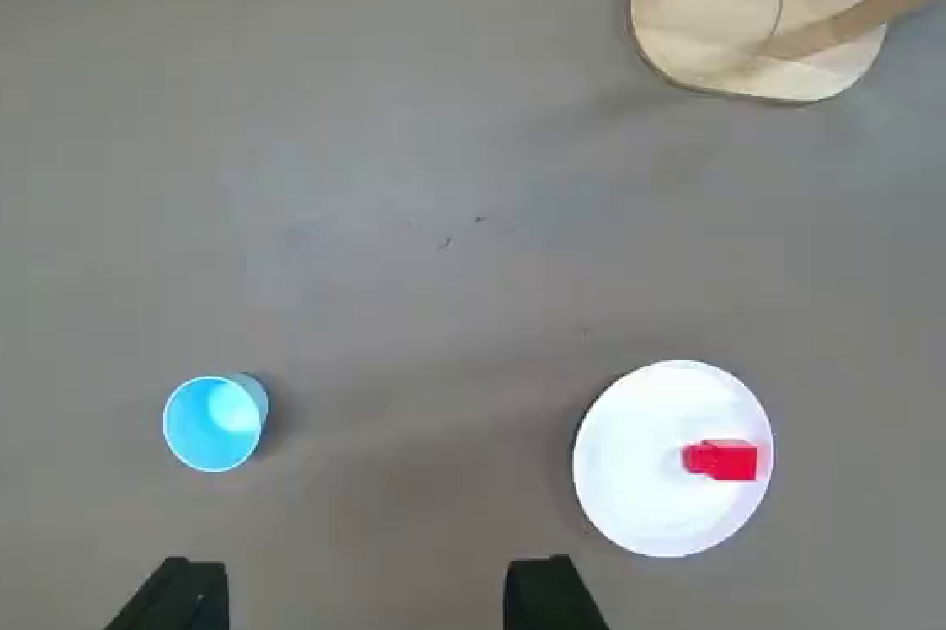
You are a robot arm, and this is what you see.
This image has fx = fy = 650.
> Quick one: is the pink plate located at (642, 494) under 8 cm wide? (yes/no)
No
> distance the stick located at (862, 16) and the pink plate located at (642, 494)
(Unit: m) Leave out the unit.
0.435
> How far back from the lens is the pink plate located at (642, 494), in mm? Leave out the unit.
599
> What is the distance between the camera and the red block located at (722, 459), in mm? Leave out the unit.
574
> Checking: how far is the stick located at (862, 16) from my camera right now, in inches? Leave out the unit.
20.5
